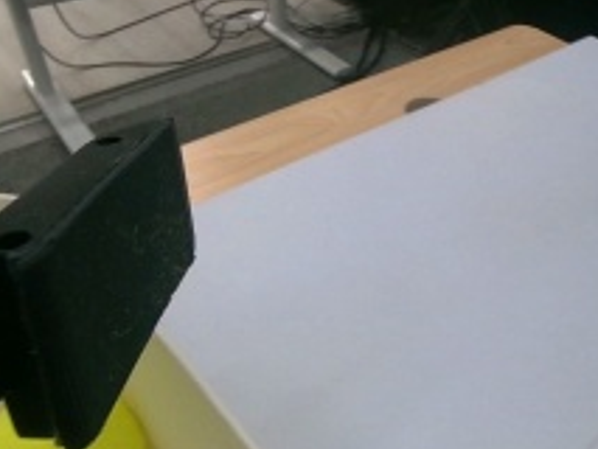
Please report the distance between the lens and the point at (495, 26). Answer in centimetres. 163.1 cm
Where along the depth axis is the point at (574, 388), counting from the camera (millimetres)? 327 mm
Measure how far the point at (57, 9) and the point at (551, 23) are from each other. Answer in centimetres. 177.0 cm
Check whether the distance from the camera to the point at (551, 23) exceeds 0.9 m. yes
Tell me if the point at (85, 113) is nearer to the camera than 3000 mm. yes
